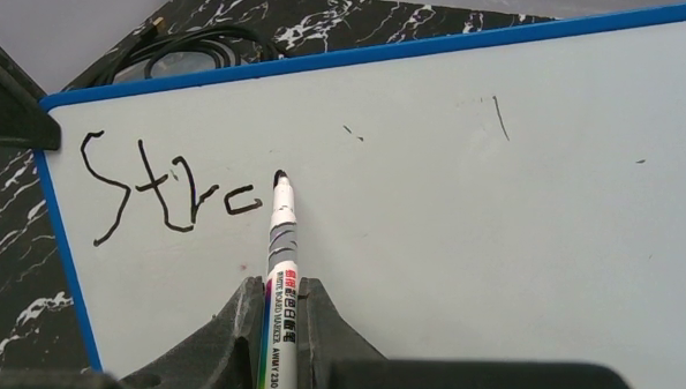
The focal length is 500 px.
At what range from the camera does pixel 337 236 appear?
0.219 meters

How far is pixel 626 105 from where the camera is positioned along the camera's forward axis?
19.3 centimetres

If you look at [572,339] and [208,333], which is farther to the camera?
[572,339]

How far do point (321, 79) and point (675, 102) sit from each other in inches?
5.13

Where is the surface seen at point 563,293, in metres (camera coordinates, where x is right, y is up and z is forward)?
(0.091, -0.042, 0.211)

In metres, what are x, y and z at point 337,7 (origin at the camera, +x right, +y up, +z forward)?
(-0.009, 0.226, 0.626)

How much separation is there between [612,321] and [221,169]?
0.581ft

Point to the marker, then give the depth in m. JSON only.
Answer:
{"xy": [280, 252], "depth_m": 0.159}

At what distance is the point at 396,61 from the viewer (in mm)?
201

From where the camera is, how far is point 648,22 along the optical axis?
0.186m

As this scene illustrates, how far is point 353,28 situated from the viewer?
23.11 inches

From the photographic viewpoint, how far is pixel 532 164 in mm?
202

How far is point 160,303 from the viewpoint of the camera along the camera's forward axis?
0.770 feet

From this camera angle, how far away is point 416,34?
21.95 inches

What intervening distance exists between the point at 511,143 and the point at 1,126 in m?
0.217

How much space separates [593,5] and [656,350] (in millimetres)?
419

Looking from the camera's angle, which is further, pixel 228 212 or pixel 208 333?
pixel 228 212

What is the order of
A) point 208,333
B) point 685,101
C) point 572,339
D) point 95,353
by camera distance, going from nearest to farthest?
point 208,333, point 685,101, point 572,339, point 95,353
